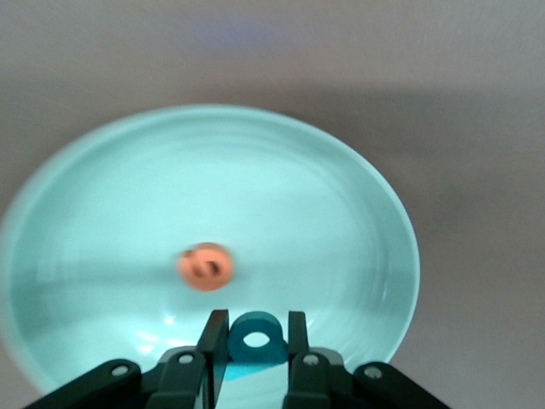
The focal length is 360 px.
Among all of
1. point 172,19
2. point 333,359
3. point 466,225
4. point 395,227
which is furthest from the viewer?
point 466,225

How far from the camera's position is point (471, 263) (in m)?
0.21

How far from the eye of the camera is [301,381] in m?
0.11

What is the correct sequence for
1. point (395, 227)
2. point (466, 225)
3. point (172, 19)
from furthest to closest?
point (466, 225) → point (395, 227) → point (172, 19)

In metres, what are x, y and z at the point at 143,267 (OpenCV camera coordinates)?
(-0.066, 0.032, 0.188)

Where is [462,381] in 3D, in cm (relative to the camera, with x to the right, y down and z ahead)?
(13.5, 12.5, 25.1)

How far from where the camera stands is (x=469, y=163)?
0.615ft

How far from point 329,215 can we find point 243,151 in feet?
0.18

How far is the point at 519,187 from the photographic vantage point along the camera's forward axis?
0.640 ft

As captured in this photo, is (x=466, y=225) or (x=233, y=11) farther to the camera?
(x=466, y=225)

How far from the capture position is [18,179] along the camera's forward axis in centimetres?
17.1

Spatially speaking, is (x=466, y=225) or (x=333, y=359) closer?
(x=333, y=359)

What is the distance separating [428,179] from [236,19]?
12.3 cm

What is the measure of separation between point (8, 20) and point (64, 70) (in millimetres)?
25

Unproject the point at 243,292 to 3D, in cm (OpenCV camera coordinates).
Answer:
(-1.6, 4.8, 20.1)

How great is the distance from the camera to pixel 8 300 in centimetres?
16.6

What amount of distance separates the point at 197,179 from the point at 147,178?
0.02 m

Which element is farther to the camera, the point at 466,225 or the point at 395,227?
the point at 466,225

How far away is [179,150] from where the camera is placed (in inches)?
6.35

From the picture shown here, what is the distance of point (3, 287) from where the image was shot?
0.527 feet

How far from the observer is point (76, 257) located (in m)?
0.18

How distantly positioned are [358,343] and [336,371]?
101mm

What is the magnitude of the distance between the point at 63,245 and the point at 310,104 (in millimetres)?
133
